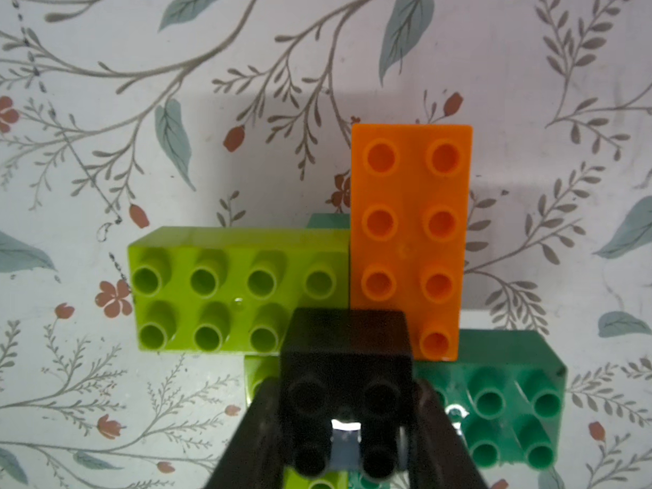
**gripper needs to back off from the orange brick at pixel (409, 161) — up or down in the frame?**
down

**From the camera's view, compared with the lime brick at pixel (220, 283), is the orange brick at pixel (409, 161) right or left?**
right

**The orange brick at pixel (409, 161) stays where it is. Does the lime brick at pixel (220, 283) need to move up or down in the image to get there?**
up

